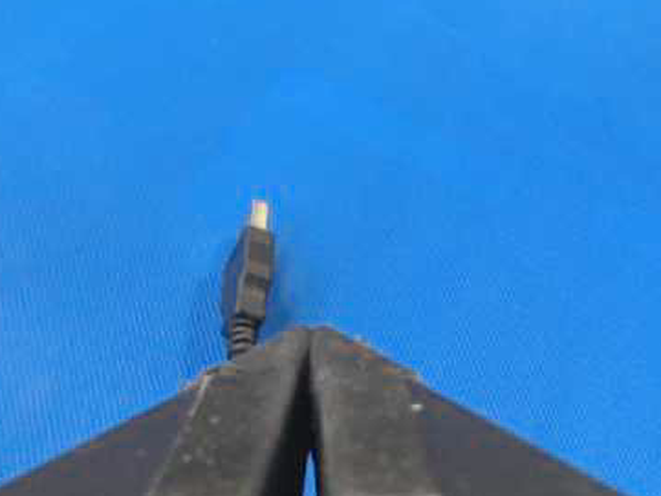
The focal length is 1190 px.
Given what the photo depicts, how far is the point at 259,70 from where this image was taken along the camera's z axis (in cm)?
34.1

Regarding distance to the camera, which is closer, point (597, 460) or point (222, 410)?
point (222, 410)

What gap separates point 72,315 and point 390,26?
0.150m

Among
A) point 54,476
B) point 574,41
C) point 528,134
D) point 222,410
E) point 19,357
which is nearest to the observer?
point 54,476

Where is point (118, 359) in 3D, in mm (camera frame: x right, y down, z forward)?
(-48, 25, 265)

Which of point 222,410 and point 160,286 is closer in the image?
point 222,410

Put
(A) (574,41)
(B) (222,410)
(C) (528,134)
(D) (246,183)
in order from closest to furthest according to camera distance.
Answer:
(B) (222,410)
(D) (246,183)
(C) (528,134)
(A) (574,41)

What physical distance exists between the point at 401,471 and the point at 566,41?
12.32 inches

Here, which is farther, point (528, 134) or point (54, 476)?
point (528, 134)

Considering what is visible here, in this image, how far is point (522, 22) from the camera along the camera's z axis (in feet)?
1.268

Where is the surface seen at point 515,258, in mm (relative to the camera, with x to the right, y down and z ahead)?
(49, 3, 315)

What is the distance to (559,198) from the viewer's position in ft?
1.096

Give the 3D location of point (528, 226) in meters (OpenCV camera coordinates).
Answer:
(0.053, -0.006, 0.324)

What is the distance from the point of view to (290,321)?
28.4 cm

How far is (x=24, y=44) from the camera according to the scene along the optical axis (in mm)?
326

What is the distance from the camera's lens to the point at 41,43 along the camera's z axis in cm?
32.7

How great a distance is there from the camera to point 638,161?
1.156 ft

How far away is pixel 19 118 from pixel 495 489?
242 millimetres

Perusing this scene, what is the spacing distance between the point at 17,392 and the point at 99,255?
4.4 cm

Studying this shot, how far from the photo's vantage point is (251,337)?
0.266 meters

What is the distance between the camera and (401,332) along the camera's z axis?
0.289 m

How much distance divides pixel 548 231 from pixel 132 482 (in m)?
0.248

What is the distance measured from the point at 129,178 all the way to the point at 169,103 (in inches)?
1.22
